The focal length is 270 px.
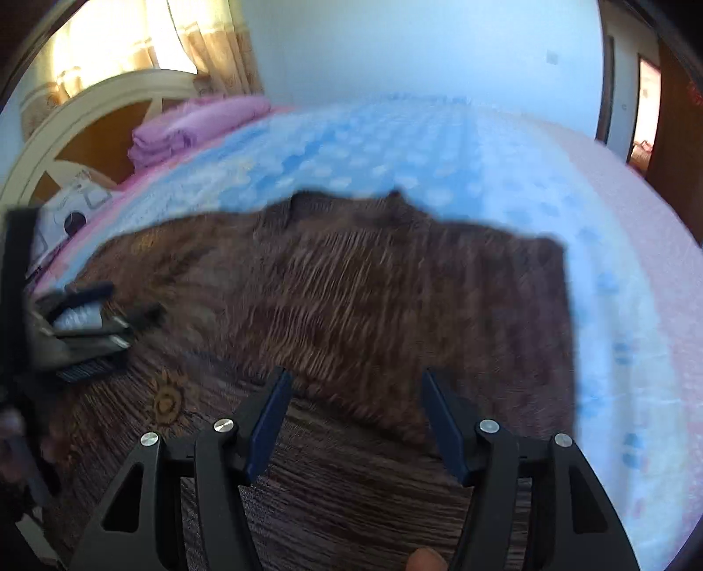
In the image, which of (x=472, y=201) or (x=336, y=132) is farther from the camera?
(x=336, y=132)

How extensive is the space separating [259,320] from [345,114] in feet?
2.325

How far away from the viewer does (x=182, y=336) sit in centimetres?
17.9

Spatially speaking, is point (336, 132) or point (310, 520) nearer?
point (310, 520)

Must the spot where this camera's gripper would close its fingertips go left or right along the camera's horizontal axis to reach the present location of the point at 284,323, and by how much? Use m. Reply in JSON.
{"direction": "left", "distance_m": 0.046}

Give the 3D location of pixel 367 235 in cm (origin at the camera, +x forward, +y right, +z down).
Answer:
(21.7, 1.1, -5.5)

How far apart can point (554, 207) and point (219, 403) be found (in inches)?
14.66

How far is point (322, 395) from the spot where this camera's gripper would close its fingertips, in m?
0.022

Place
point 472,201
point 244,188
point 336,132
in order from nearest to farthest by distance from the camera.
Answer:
1. point 472,201
2. point 244,188
3. point 336,132

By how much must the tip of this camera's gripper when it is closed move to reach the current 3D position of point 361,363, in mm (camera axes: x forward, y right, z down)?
(13, 3, -4)

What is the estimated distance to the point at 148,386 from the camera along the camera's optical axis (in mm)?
151

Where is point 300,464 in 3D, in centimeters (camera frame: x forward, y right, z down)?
(11.1, -2.6, 7.8)

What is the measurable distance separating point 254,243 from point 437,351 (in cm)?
19.6

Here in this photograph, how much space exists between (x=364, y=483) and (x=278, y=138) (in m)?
0.662

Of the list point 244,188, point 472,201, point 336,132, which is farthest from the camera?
point 336,132

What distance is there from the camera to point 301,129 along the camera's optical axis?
1.819 feet

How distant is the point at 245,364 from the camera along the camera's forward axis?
15.4 centimetres

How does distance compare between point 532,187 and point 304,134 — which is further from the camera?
point 304,134

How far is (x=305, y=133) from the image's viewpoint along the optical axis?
519mm

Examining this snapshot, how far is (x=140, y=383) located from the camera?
0.153 metres

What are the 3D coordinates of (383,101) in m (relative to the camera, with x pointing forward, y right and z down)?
(0.799, 0.107, -0.747)

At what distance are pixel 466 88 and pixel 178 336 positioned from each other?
6.985ft

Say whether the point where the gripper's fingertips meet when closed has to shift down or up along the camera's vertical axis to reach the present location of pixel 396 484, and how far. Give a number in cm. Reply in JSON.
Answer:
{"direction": "down", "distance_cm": 4.6}

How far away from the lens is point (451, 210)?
0.239 m

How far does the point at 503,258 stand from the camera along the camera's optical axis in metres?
0.173

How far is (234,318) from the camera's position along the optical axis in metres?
0.182
